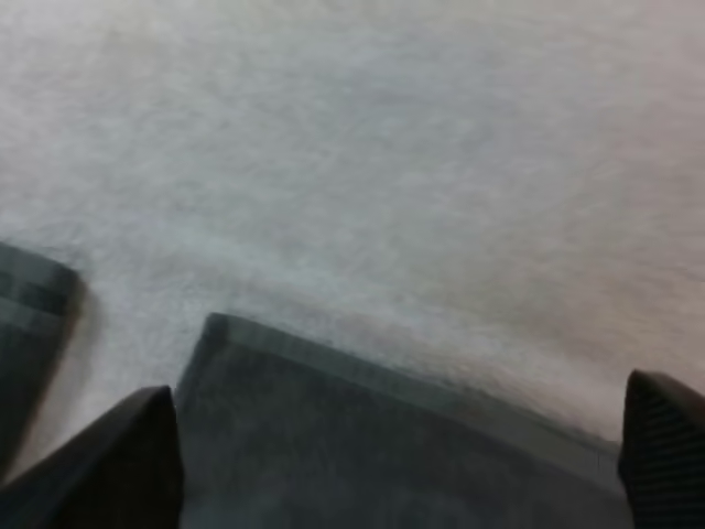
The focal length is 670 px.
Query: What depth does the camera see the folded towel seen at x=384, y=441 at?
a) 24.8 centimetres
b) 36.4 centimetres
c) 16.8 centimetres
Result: b
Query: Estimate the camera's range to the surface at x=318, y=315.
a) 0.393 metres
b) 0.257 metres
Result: a
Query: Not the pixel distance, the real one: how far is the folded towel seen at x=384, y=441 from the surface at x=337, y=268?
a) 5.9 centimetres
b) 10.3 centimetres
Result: b
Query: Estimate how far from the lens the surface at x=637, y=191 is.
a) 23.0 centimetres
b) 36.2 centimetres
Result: b
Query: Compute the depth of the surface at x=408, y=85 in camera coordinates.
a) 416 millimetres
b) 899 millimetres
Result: a
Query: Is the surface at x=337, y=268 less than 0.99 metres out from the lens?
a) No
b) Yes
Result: b
